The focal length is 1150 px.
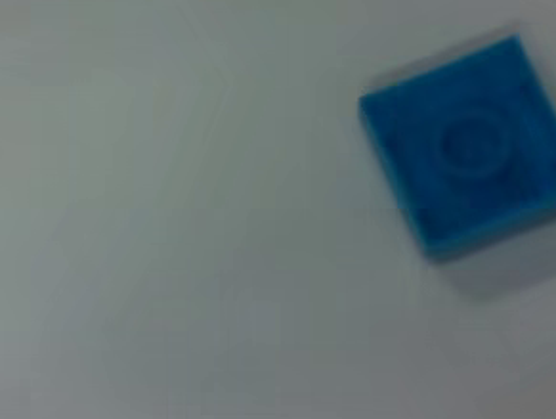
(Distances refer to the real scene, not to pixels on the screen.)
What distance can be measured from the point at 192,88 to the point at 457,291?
2.62 inches

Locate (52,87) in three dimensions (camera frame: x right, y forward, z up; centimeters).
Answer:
(-4.7, 23.8, 2.6)

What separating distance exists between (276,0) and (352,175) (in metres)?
0.041

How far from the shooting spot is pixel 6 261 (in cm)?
22.7

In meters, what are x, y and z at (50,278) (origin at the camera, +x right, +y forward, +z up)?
(-0.045, 0.226, -0.014)

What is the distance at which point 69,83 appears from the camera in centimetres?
23.9

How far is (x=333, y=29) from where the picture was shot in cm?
24.0

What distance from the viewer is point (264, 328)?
222mm

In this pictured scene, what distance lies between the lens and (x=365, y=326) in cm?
22.2

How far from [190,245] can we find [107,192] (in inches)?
0.80

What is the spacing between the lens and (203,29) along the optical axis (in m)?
0.241

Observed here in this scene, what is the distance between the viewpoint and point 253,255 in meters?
0.226

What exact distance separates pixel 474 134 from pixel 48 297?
0.088m

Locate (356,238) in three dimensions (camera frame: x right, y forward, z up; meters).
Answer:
(0.015, 0.227, -0.006)

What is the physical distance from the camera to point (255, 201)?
9.04 inches

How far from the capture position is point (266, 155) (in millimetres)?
232
